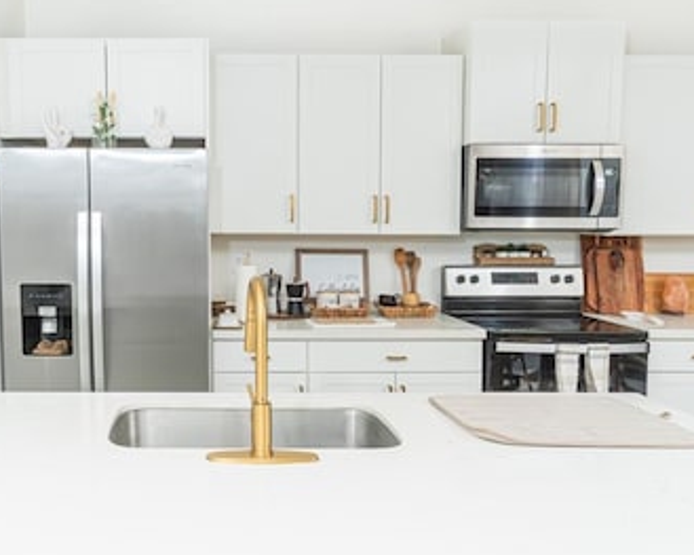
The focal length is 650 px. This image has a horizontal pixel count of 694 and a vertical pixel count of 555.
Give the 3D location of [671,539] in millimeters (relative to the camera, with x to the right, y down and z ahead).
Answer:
(534, 431, 1198)

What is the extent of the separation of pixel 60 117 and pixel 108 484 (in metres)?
2.06

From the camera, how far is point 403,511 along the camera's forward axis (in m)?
1.24

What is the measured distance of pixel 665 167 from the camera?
11.4 feet

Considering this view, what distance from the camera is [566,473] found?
1.45 meters

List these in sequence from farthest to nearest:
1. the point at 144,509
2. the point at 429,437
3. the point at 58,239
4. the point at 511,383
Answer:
the point at 511,383, the point at 58,239, the point at 429,437, the point at 144,509

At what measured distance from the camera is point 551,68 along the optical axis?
330cm

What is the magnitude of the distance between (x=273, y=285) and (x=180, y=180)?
0.94 m

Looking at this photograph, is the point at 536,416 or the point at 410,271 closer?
the point at 536,416

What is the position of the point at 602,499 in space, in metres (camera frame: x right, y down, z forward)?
(0.47, 0.41, 1.34)

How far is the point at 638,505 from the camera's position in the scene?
4.33ft

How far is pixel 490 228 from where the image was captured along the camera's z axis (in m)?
3.34

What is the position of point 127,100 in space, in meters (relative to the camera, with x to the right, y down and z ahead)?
(-1.06, -0.86, 2.98)

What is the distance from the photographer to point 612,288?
380 cm

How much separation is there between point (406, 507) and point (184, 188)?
6.09 feet

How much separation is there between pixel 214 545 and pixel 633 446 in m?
1.01

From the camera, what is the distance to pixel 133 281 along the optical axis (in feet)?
8.97

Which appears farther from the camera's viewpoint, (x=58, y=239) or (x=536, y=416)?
(x=58, y=239)

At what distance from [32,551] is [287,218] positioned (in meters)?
2.40

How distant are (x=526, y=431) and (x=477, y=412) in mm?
168

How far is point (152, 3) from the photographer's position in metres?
3.34

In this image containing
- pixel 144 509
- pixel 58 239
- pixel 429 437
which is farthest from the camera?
pixel 58 239
